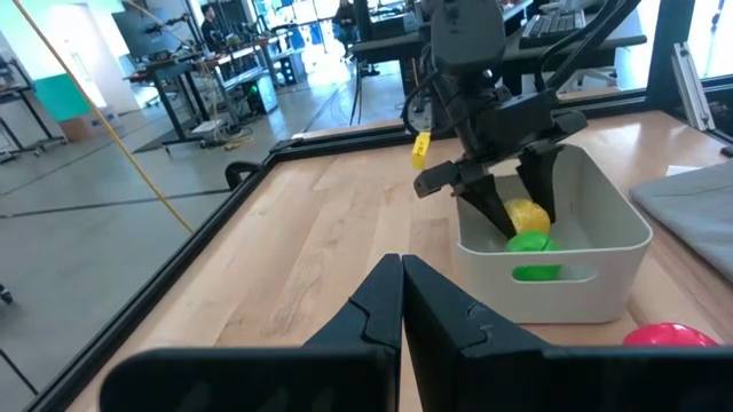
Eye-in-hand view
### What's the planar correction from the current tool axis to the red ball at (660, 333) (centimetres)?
right 17.7, down 10.0

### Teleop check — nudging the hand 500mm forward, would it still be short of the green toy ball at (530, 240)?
Nope.

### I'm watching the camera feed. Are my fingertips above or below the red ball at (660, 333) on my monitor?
Above.

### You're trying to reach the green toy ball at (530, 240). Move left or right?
right

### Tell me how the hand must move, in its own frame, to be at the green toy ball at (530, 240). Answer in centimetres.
right 13.3, down 8.4, forward 20.6

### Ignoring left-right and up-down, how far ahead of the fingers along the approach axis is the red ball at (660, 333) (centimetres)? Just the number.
9.9

